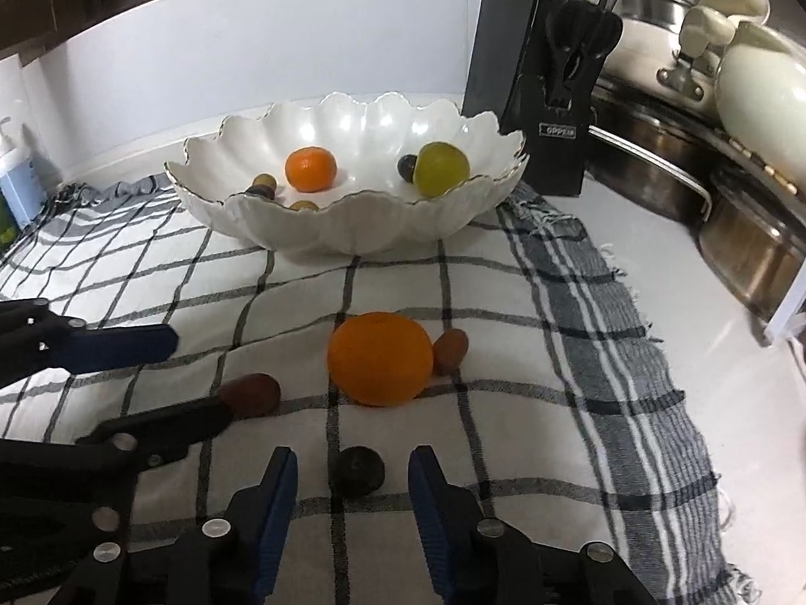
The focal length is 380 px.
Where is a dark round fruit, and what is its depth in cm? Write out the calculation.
Pixel: (360, 472)
Edges: (330, 475), (385, 470)
Size in pixels = sqrt((385 - 330)**2 + (475 - 470)**2) = 55 px
Actual size ~ 2.2 cm
Depth = focal length * actual size / size in pixels = 380 * 2.2 / 55 = 15.2 cm
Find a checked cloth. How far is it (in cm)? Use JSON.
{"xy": [562, 397], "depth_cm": 16.8}
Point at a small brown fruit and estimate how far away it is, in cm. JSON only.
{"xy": [451, 350], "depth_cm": 18.0}
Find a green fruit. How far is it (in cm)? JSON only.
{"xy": [443, 169], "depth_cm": 25.8}
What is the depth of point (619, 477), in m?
0.137
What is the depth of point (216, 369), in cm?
19.3
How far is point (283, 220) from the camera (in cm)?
18.9
